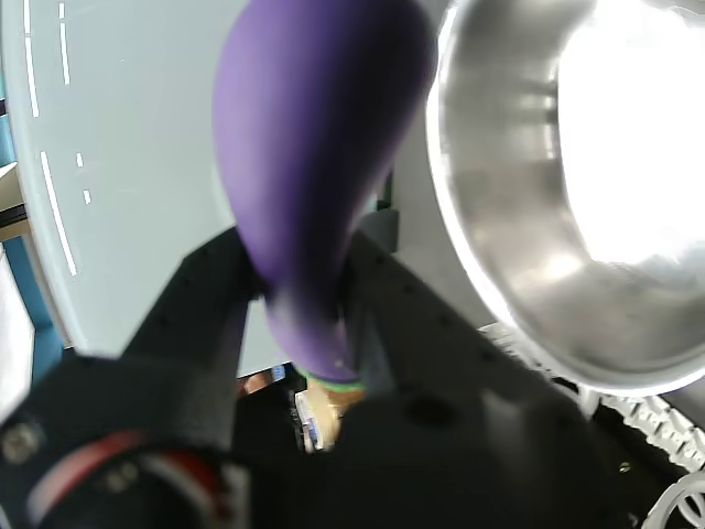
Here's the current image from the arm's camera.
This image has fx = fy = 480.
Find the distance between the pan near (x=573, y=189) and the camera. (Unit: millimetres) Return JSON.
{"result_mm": 276}
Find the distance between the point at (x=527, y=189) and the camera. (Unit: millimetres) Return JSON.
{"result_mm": 283}
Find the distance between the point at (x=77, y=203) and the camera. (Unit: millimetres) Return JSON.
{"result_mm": 394}
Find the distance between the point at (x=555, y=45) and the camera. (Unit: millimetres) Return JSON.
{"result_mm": 243}
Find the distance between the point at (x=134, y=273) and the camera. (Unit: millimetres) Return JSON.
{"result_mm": 450}
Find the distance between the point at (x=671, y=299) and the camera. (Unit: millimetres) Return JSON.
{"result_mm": 221}
